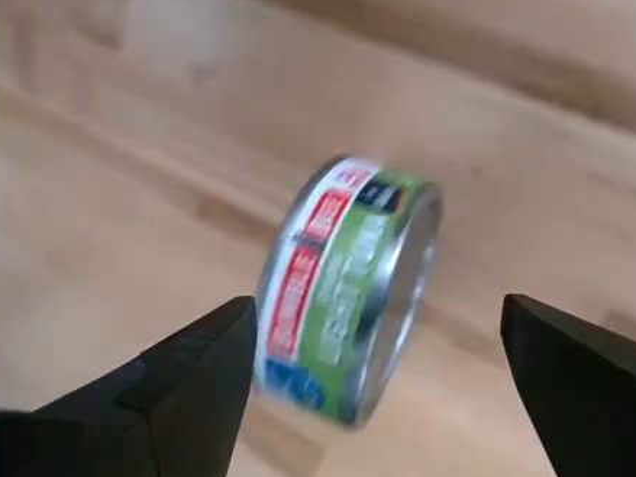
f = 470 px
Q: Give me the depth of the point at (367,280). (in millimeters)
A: about 121 millimeters
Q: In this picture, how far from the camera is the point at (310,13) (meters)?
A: about 0.190 meters
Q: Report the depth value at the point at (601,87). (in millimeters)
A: about 151 millimeters
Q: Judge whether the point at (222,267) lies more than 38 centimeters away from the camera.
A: no
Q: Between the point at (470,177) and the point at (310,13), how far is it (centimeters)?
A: about 9.3 centimeters
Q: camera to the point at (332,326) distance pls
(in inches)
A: about 4.9 inches
